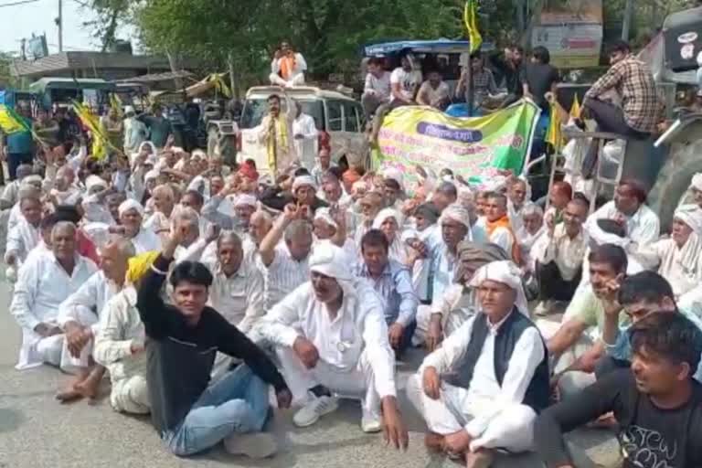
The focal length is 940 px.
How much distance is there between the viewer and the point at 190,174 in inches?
439

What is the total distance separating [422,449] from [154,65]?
32383 mm

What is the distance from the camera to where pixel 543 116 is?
11523 mm

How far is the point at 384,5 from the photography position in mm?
22188

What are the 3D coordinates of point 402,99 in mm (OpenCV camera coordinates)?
(754, -1969, 13781)

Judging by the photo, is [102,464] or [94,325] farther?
[94,325]

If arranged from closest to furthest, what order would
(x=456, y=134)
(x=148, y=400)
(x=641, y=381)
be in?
(x=641, y=381) < (x=148, y=400) < (x=456, y=134)

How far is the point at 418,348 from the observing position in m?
6.41

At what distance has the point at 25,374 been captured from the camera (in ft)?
20.4

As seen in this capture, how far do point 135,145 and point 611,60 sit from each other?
11755mm

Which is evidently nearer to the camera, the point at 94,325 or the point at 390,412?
the point at 390,412

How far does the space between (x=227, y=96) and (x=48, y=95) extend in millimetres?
4762

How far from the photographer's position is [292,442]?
497 cm

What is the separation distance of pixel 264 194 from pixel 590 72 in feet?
54.3

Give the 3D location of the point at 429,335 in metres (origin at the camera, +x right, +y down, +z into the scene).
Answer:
(0.48, 0.62, 5.74)

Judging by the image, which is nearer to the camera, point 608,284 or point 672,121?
point 608,284

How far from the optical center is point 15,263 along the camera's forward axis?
26.0 feet

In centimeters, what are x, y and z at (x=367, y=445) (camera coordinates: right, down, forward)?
(9, 110, 490)

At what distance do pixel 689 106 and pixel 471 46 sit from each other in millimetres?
3771

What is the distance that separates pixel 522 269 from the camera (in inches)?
291

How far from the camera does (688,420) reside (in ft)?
10.5

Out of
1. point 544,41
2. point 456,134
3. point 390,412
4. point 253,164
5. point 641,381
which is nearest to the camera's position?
point 641,381

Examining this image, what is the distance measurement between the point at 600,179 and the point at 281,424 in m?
4.31
